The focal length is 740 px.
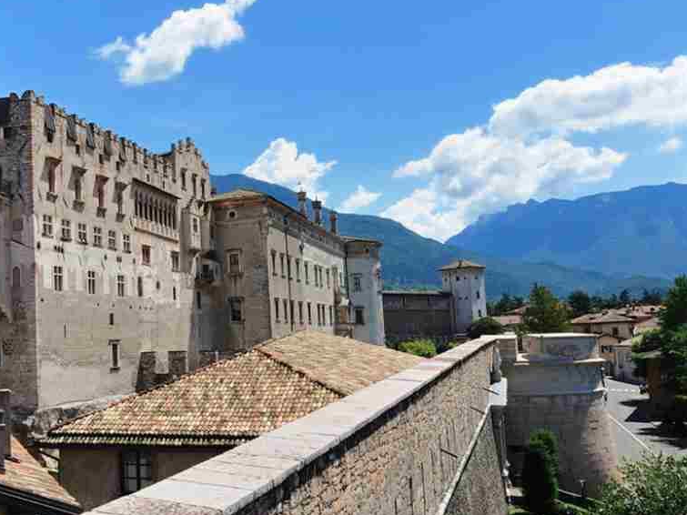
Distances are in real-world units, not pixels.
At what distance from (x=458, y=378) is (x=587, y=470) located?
19.3 m

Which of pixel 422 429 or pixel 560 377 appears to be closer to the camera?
pixel 422 429

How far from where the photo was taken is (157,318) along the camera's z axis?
144 ft

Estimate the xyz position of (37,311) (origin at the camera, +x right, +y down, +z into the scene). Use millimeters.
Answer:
(-13968, 2498, 32878)

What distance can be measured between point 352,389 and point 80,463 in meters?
5.87

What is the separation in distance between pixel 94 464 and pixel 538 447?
20287 mm

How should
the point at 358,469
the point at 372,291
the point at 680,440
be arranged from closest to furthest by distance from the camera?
the point at 358,469 → the point at 680,440 → the point at 372,291

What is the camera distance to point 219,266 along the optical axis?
52372mm

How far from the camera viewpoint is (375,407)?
8.71 meters

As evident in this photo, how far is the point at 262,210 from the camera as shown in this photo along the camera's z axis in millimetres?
52865

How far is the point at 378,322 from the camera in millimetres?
78662

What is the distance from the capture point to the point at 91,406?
3606 centimetres

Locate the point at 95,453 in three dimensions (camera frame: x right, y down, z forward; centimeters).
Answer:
(-512, 406, 1511)

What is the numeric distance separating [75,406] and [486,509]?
22.3 m

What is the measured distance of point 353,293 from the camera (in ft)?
255

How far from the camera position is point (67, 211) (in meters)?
35.4

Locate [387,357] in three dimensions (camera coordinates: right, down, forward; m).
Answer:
(1.31, 3.06, 23.25)

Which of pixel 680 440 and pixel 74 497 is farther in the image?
pixel 680 440

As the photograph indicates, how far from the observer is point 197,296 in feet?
164

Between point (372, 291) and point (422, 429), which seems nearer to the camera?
point (422, 429)

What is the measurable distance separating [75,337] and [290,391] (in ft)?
77.7

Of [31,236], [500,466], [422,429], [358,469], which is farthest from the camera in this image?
[31,236]

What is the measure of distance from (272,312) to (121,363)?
50.9ft
